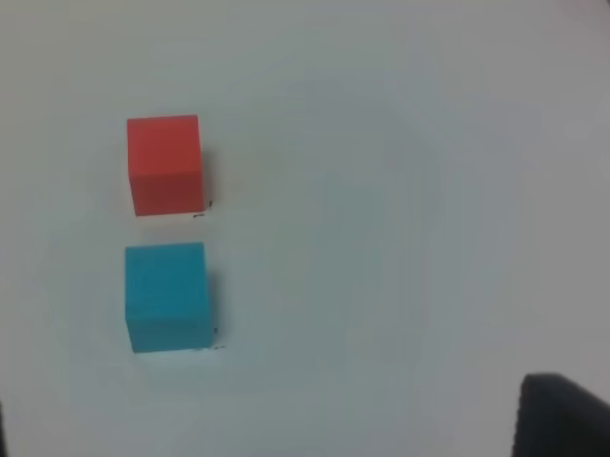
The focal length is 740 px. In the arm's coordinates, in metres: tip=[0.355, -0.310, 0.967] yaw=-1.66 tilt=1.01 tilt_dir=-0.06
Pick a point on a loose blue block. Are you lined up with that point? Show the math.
Loose blue block: pixel (166, 294)
Spot straight below the gripper: below the picture
Offset right in the picture: about -0.043 m
Offset up in the picture: about 0.140 m
Picture right, in the arm's axes = (cos(yaw), sin(yaw)) = (cos(-1.66), sin(-1.66)) = (-0.089, -0.996)
Picture up, in the arm's axes = (-sin(yaw), cos(yaw)) = (0.996, -0.089)
Move = offset right * picture right + offset up * picture up = -0.043 * (-0.089, -0.996) + 0.140 * (0.996, -0.089) = (0.143, 0.030) m
Goal = tip + move = (0.355, -0.310) + (0.143, 0.030) = (0.498, -0.280) m
Distance to move = sqrt(0.143^2 + 0.030^2) = 0.146 m
Lined up (within 0.02 m)? 0.146 >= 0.02, so no
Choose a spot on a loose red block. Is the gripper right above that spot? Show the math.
Loose red block: pixel (166, 164)
Spot straight below the gripper: below the picture
Offset right in the picture: about -0.045 m
Offset up in the picture: about 0.220 m
Picture right, in the arm's axes = (cos(yaw), sin(yaw)) = (cos(-1.66), sin(-1.66)) = (-0.089, -0.996)
Picture up, in the arm's axes = (-sin(yaw), cos(yaw)) = (0.996, -0.089)
Move = offset right * picture right + offset up * picture up = -0.045 * (-0.089, -0.996) + 0.220 * (0.996, -0.089) = (0.223, 0.025) m
Goal = tip + move = (0.355, -0.310) + (0.223, 0.025) = (0.578, -0.285) m
Distance to move = sqrt(0.223^2 + 0.025^2) = 0.224 m
Lined up (within 0.02 m)? 0.224 >= 0.02, so no
